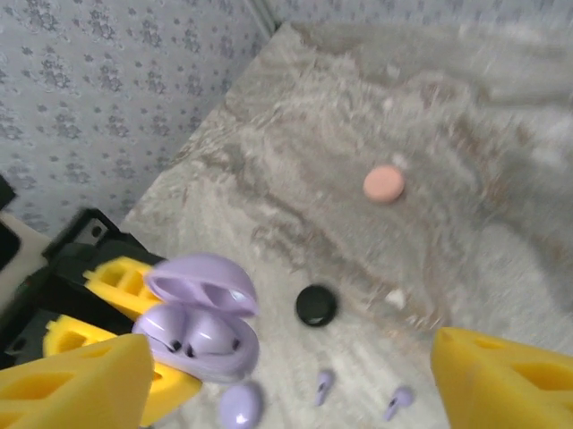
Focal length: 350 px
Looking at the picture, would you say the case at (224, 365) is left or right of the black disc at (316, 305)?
Left.
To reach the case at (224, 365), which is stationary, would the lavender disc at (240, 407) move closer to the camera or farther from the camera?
Closer.
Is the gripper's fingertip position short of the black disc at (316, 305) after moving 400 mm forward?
No.
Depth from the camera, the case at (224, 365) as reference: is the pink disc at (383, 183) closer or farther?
Farther.
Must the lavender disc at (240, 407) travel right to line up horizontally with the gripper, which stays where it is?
Yes.
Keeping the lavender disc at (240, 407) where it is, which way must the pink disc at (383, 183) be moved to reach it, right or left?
Left.
